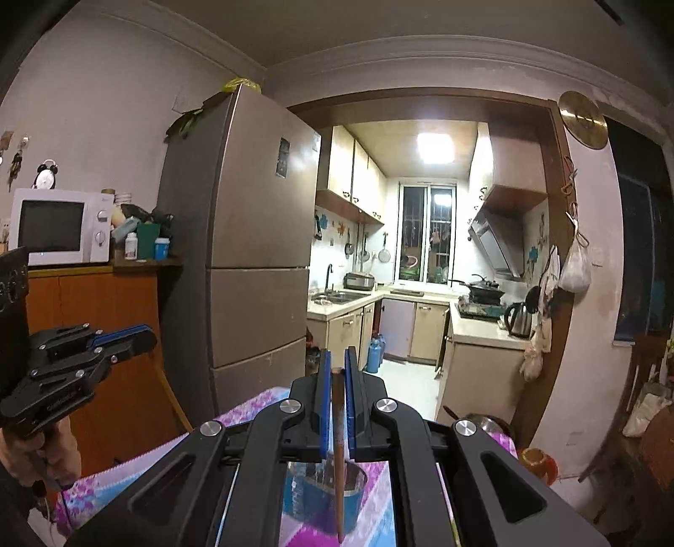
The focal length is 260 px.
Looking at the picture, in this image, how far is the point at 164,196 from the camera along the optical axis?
97.4cm

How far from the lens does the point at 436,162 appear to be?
2496mm

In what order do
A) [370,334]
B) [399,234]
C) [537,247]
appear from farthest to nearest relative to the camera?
[399,234]
[370,334]
[537,247]

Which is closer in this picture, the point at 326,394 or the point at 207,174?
the point at 326,394

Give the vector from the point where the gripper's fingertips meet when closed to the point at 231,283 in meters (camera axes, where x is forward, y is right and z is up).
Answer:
(0.707, -0.355, 0.049)

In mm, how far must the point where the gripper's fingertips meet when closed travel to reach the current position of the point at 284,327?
1025

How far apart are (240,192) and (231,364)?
612mm

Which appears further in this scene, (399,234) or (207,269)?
(399,234)

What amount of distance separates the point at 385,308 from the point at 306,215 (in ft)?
6.63

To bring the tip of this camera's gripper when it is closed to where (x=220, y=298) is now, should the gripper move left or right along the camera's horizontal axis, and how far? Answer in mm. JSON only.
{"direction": "left", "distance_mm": 383}

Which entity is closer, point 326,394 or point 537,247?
point 326,394

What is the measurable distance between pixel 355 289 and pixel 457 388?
74.76 inches

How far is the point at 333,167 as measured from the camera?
1833 millimetres

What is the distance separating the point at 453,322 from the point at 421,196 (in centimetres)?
215.0

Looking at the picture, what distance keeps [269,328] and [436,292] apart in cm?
259.4

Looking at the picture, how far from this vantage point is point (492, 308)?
169.4 centimetres

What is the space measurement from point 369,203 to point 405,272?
1186mm

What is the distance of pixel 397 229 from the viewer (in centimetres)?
329.3

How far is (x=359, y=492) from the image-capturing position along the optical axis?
270 mm

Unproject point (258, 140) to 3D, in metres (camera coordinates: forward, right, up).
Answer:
(0.823, -0.285, 0.545)

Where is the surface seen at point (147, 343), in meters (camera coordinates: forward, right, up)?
(0.151, -0.138, -0.042)

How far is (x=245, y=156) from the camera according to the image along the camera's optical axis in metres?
0.79

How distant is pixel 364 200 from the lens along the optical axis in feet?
8.18

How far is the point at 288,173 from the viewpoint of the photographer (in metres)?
1.00

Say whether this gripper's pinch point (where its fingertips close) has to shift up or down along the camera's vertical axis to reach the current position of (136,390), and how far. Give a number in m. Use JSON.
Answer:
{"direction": "down", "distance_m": 0.354}

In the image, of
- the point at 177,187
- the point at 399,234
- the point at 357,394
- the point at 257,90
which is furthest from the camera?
the point at 399,234

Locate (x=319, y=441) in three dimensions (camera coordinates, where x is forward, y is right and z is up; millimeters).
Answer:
(67, -5, -46)
